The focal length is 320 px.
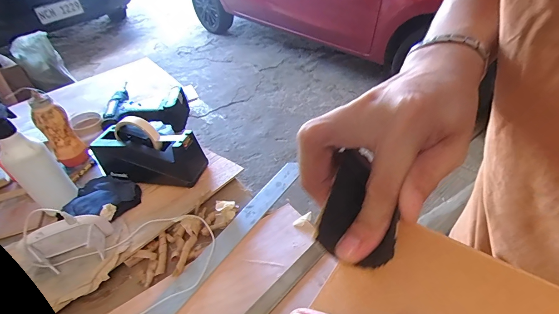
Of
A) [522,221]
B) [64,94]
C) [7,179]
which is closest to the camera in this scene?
[522,221]

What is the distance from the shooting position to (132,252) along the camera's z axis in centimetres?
50.4

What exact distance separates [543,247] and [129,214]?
22.45 inches

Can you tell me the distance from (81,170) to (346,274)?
2.359 ft

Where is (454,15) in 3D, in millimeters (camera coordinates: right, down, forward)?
(154, -124, 287)

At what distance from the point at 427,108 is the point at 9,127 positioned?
2.031ft

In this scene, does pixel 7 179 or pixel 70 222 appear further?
pixel 7 179

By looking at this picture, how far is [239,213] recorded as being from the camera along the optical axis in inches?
21.95

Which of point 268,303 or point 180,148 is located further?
point 180,148

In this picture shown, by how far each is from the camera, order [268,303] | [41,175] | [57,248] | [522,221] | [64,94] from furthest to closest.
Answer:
[64,94] → [41,175] → [57,248] → [268,303] → [522,221]

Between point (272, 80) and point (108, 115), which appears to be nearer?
point (108, 115)

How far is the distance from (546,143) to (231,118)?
2.009 metres

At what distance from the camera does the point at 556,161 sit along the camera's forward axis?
0.220 m

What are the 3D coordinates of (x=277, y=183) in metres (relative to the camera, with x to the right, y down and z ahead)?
(-0.004, 0.051, 0.603)

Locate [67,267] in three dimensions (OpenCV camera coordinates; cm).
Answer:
(-32.8, 17.0, 48.4)

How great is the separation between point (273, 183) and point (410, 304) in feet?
1.493

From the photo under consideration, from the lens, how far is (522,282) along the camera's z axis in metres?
0.165

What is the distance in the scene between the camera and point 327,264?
47.0 cm

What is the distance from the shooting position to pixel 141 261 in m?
0.513

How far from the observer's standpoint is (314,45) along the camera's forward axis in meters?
2.728

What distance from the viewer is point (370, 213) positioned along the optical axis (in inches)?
6.96

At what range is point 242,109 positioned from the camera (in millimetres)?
2224

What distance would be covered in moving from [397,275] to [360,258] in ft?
0.066
